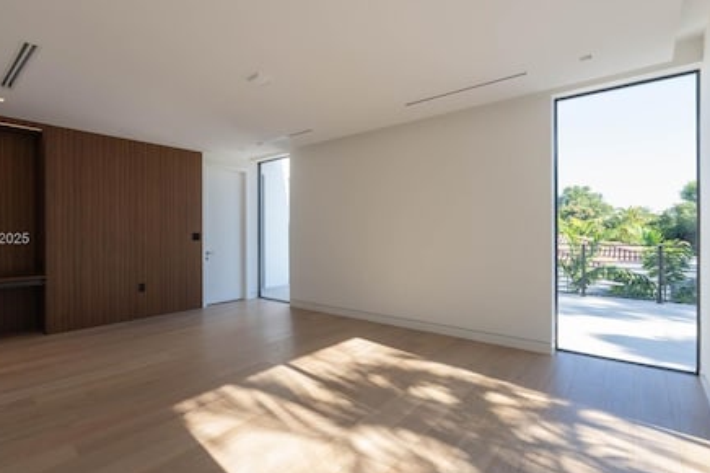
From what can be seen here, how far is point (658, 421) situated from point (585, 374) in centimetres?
87

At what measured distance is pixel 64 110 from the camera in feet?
14.4

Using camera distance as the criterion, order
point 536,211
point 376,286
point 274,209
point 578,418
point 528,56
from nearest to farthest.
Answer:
point 578,418, point 528,56, point 536,211, point 376,286, point 274,209

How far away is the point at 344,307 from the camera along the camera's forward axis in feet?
20.1

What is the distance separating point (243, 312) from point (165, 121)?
3154mm

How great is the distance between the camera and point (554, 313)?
14.0 ft

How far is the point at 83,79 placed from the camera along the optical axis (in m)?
3.53

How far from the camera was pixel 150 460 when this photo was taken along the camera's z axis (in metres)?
2.15

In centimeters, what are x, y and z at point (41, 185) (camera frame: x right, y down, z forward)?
(-422, -69, 501)

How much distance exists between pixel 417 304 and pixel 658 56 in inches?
140

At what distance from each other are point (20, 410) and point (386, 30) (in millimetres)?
3894

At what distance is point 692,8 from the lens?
2.89m

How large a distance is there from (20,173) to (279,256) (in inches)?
190

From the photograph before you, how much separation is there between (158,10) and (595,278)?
17.2 feet

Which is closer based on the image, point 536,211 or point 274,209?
point 536,211

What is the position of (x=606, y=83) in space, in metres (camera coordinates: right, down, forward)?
(2.53, -1.53, 3.97)

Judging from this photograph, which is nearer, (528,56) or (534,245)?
(528,56)

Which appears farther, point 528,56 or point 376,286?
point 376,286

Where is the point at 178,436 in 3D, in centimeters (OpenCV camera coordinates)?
(-114, 129, 242)

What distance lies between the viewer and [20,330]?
16.4 feet

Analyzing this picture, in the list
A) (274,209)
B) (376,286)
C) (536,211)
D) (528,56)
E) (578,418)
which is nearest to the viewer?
(578,418)

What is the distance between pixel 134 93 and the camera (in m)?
3.93

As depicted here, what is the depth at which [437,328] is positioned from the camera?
503cm
